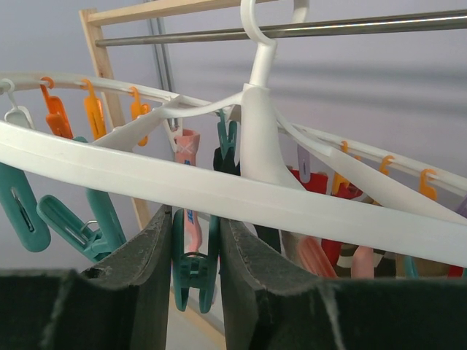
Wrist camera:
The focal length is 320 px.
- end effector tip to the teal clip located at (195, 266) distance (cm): 2.8
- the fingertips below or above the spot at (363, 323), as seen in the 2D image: above
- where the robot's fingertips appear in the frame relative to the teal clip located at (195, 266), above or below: above
